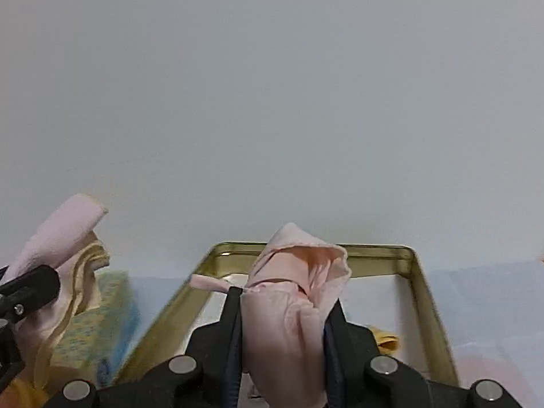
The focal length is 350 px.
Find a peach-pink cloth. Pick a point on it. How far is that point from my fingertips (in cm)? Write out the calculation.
Where the fingertips would meet: at (283, 298), depth ≈ 12.9 cm
Peach-pink cloth: at (298, 276), depth ≈ 10.7 cm
Ahead = object depth - fingertip depth = 10.7 - 12.9 = -2.2 cm
Right of the fingertips ≈ 0.5 cm
Down from the fingertips ≈ -1.3 cm
Total distance = sqrt(ahead^2 + right^2 + down^2) = sqrt((-2.2)^2 + 0.5^2 + (-1.3)^2) = 2.6 cm
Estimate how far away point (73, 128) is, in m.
0.296
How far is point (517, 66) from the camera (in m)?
0.260
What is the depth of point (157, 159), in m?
0.305
